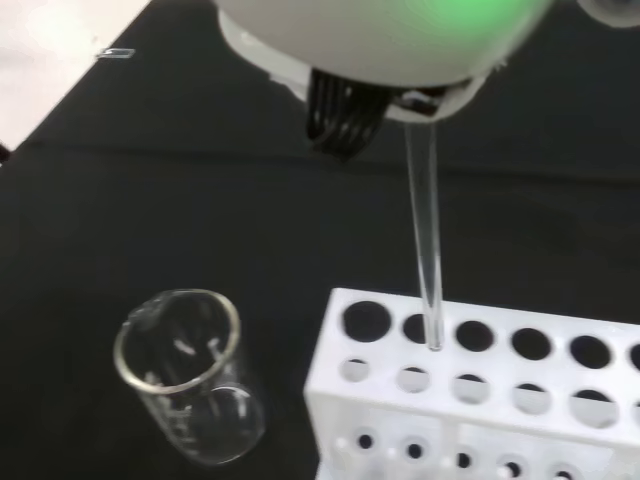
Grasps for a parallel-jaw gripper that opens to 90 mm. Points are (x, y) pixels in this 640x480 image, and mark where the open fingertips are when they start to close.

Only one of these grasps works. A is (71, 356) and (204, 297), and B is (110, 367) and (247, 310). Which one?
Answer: B

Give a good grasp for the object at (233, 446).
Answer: [[116, 403], [260, 330]]

